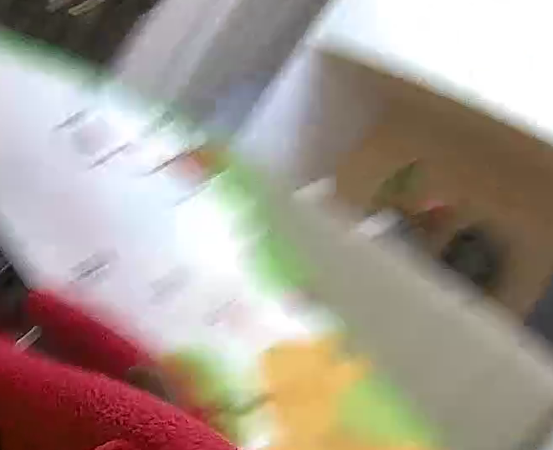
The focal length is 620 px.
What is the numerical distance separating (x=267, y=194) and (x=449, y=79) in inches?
27.22

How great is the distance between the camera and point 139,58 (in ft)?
9.115

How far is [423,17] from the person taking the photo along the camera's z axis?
204.3 centimetres

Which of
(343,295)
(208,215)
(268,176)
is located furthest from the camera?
(268,176)

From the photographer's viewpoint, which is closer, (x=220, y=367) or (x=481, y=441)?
(x=220, y=367)

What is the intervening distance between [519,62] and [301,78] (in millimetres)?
869

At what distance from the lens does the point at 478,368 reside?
1.425 m

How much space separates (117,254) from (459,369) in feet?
3.353

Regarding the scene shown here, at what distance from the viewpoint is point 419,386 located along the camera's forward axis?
1.479m

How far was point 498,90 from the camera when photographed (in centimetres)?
178.8

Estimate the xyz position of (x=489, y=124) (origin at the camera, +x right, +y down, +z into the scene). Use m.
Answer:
(0.672, -0.341, 1.896)

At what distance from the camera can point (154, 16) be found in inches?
108.28

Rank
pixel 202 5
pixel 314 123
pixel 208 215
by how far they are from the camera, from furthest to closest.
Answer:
pixel 202 5, pixel 314 123, pixel 208 215

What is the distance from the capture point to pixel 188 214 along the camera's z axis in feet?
2.691

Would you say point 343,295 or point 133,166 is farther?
point 343,295

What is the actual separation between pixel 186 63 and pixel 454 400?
6.722 ft

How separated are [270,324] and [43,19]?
2192 millimetres

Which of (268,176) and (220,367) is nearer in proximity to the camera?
(220,367)

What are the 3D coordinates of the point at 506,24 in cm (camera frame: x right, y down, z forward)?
(73.1, -66.8, 184.3)

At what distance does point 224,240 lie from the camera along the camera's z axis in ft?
2.832

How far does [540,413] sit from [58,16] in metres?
2.392

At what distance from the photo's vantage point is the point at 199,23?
2867mm

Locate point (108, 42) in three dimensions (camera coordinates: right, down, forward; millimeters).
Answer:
(-730, -857, 2700)
